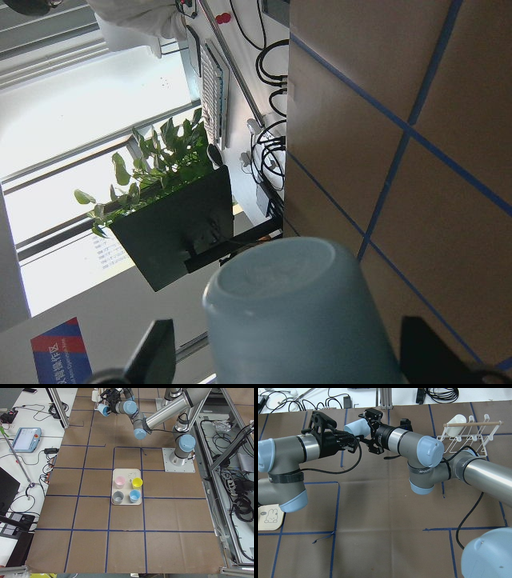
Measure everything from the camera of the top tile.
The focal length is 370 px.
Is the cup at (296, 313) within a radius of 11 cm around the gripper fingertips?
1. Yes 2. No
1
